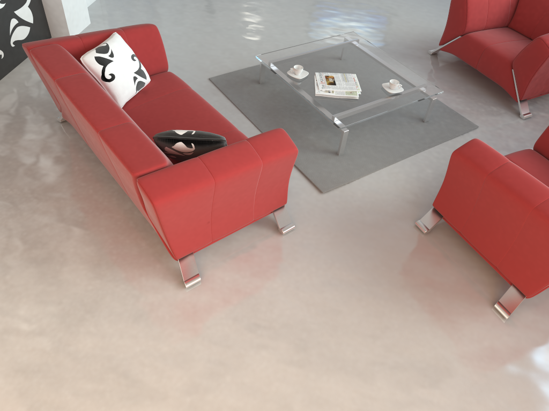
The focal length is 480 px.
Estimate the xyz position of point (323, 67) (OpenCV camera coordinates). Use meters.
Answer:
(0.41, -1.16, 4.01)

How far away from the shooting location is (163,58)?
356 centimetres

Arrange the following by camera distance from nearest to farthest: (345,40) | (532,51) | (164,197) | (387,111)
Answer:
1. (164,197)
2. (387,111)
3. (532,51)
4. (345,40)

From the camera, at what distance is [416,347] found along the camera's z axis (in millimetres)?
2570

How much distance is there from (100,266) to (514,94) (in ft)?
12.2

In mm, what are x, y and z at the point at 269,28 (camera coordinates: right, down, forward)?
(-55, -1904, 5093)

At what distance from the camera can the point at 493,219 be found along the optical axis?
8.95 ft

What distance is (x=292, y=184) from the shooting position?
11.1 feet

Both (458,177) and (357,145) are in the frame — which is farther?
(357,145)

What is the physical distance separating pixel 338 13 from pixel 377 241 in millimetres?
3454

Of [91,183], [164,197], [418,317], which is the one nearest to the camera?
[164,197]

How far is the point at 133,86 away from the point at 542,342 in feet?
9.82

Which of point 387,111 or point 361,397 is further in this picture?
point 387,111

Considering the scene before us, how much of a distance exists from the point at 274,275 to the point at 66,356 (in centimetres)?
118

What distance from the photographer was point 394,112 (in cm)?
412

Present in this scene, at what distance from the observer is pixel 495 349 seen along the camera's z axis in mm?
2596

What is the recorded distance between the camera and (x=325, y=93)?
3.69 metres

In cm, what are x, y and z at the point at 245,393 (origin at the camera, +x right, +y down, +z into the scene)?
(-14, 92, 232)

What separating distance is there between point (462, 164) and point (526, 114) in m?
1.95

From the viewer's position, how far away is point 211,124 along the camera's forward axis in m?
3.16

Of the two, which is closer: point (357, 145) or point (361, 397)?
point (361, 397)

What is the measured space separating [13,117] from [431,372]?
136 inches

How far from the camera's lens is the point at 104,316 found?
255cm
